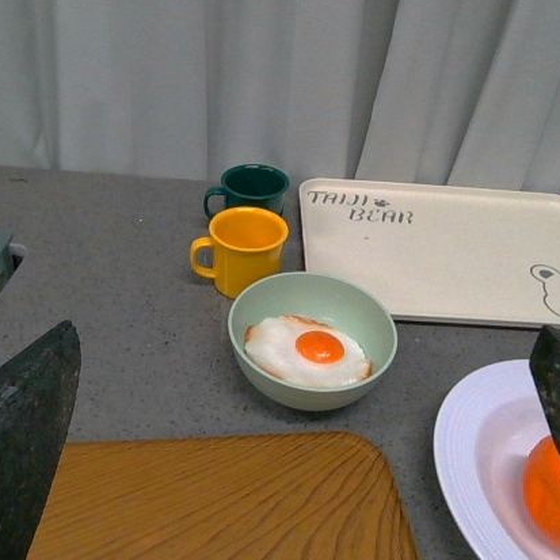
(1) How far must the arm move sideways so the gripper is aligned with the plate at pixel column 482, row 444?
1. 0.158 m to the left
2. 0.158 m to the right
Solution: 2
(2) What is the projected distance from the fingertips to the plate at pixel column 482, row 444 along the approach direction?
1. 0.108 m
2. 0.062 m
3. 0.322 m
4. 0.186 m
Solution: 4
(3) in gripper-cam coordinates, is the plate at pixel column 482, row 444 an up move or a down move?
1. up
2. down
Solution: 2
